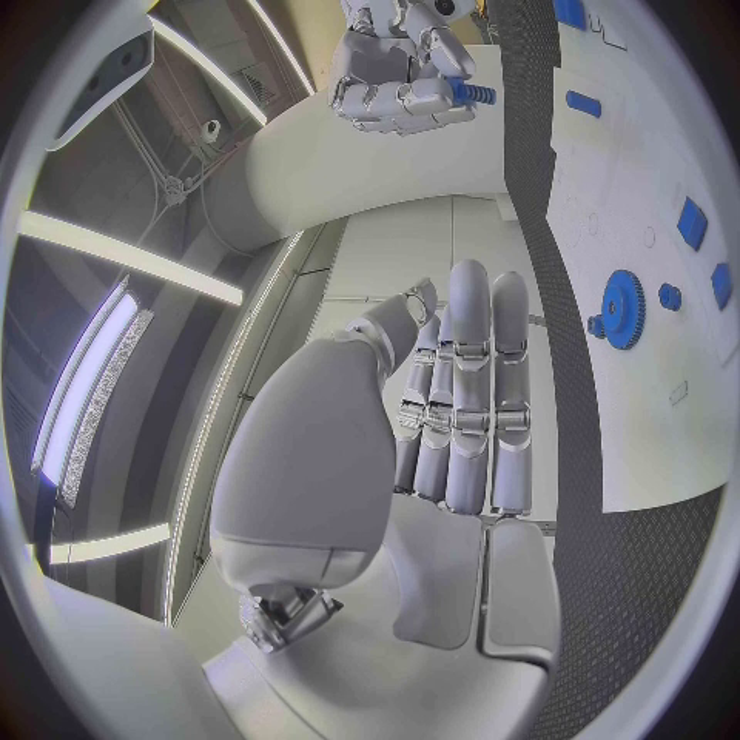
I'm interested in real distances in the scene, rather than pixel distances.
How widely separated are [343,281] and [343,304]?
17.9 centimetres

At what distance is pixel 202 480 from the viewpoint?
1.09 meters

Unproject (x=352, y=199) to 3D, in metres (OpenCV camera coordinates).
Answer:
(-0.148, -0.943, 1.245)

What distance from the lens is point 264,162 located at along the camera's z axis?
102.3 centimetres

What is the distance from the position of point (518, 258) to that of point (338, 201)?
4.186 ft

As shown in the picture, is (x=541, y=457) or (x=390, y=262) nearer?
(x=541, y=457)

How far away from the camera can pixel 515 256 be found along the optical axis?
45.53 inches

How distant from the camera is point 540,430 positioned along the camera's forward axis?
85.4 cm

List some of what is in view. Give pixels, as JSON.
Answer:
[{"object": "small blue pin", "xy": [477, 94]}, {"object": "blue gear", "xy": [622, 307]}]

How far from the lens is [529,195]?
318 millimetres

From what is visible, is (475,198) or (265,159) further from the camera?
(475,198)

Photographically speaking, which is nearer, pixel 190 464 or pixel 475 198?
pixel 190 464

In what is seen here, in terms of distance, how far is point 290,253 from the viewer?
1875 millimetres

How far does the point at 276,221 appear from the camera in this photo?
138.2 centimetres

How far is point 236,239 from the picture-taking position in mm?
1483

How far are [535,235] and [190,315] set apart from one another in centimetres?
181.9

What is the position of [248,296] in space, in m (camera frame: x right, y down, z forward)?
(-0.963, -0.468, 1.413)

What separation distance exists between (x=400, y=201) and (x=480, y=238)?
0.60 meters
